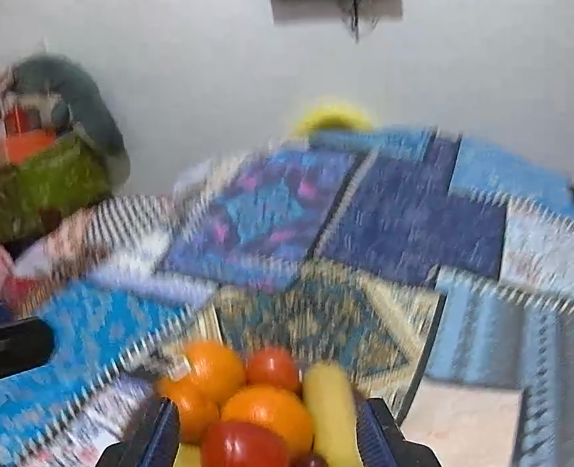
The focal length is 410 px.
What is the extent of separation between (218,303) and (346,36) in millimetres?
1096

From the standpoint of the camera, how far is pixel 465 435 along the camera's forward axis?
24.7 centimetres

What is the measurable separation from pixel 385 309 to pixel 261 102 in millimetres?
1162

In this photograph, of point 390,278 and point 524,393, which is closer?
point 524,393

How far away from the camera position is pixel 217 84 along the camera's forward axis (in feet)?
4.623

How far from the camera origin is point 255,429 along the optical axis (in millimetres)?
199

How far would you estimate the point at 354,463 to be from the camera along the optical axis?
0.705ft

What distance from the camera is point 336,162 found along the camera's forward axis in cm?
59.1

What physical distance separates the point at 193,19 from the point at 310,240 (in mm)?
1178

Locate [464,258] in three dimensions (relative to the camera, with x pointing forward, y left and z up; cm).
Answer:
(42.3, -19.5, -2.1)

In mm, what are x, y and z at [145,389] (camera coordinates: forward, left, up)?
(315, 119, -129)

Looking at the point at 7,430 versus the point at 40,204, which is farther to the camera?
the point at 40,204

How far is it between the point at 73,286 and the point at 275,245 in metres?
0.286

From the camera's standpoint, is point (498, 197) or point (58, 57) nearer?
point (498, 197)

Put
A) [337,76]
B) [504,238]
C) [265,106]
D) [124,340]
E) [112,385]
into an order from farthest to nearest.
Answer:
[265,106], [337,76], [504,238], [124,340], [112,385]

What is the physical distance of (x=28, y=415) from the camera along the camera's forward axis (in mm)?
291

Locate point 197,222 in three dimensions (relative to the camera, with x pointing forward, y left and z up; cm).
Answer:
(56.4, 12.3, 1.7)

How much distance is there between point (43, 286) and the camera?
2.663ft

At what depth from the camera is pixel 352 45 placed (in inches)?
48.38

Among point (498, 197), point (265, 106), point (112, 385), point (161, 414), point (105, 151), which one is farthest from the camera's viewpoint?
point (105, 151)

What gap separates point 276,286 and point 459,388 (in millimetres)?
219

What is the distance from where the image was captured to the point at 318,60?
1284 millimetres

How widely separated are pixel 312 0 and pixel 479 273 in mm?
1119
